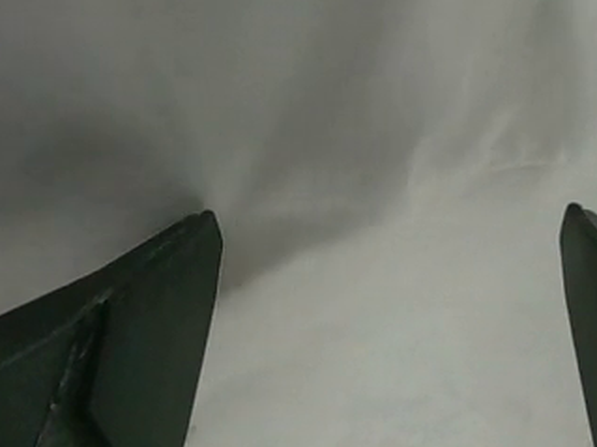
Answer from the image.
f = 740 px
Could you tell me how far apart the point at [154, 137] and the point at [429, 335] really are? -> ~9.9 cm
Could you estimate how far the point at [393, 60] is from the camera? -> ~15.6 cm
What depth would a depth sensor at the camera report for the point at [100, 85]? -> ~13.7 cm
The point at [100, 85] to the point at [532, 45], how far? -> ~9.8 cm
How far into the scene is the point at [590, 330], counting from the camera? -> ~12.4 cm
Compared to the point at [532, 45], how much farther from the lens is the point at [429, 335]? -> ~3.7 cm
